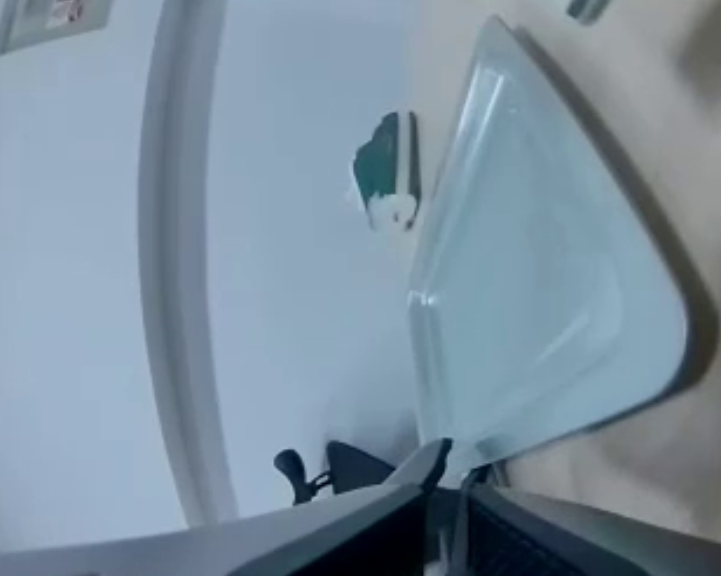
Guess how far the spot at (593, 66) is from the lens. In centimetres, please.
I'd estimate 11.0 cm.
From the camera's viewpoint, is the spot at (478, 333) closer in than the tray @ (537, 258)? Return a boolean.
false
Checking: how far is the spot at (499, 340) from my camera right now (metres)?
It's roughly 0.206 m from the lens.
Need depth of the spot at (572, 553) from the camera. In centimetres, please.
It's 5.2 cm away.
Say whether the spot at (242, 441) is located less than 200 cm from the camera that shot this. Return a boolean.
true
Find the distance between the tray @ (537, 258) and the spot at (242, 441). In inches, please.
They're about 54.0 in apart.
